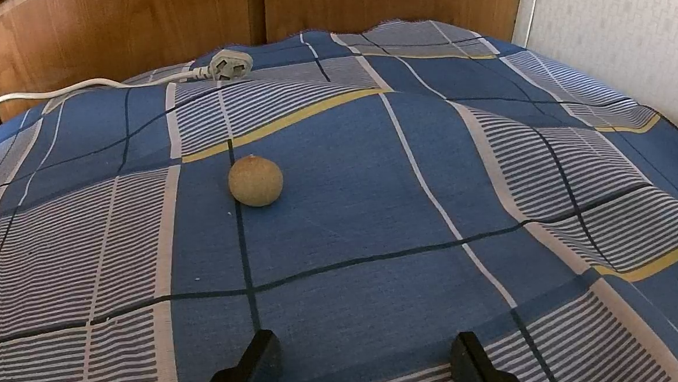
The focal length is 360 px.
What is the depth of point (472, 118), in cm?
18.9
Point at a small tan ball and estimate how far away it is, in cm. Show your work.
Pixel: (255, 179)
Edges: (248, 204), (261, 157)
Size in pixels = sqrt((261 - 248)**2 + (204 - 157)**2) = 49 px
Physical size ~ 2.3 cm
Distance = focal length * physical size / size in pixels = 360 * 2.3 / 49 = 16.9 cm
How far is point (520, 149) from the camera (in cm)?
18.2
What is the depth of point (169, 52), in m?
0.331
